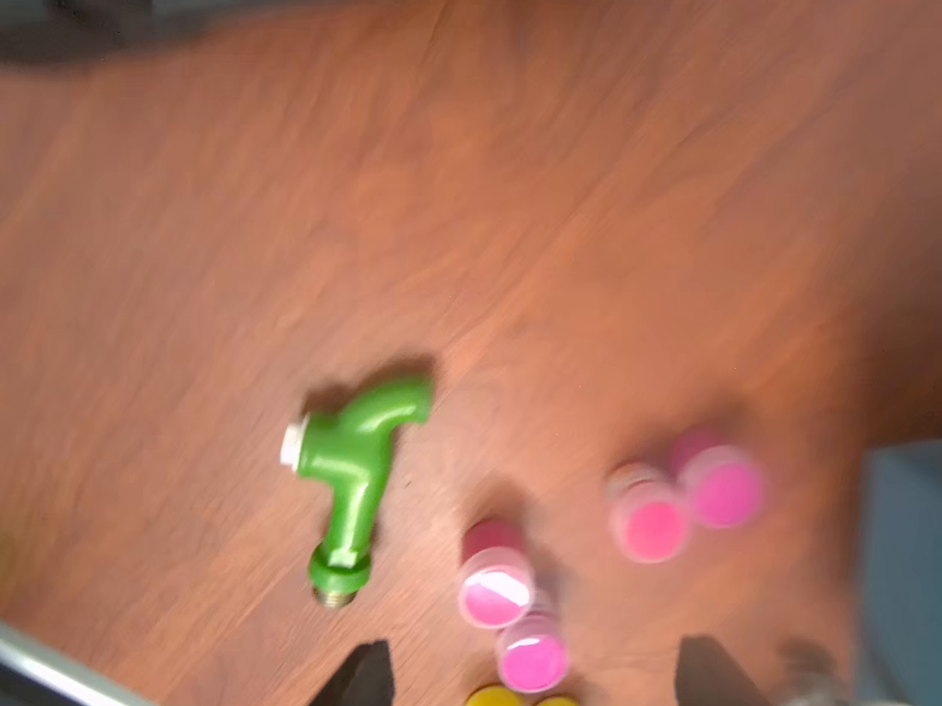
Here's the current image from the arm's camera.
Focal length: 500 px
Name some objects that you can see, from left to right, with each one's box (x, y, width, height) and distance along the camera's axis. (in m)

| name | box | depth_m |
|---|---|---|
| green pipe fitting | [281, 378, 152, 229] | 0.211 |
| pink cylinder | [458, 521, 77, 108] | 0.224 |
| pink cylinder | [496, 598, 73, 95] | 0.237 |
| pink cylinder | [606, 462, 85, 102] | 0.224 |
| pink cylinder | [671, 430, 95, 98] | 0.224 |

